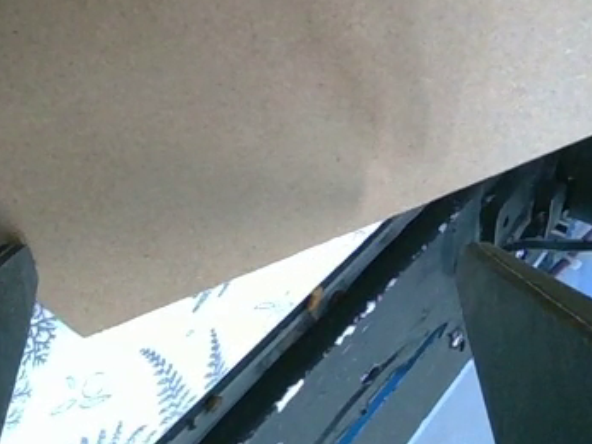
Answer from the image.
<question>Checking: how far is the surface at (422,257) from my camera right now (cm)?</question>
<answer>Approximately 32.5 centimeters.</answer>
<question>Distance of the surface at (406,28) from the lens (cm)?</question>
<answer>Approximately 15.9 centimeters.</answer>
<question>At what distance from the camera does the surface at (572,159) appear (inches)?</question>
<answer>Approximately 15.9 inches.</answer>
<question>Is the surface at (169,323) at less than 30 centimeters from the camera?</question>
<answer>Yes.</answer>
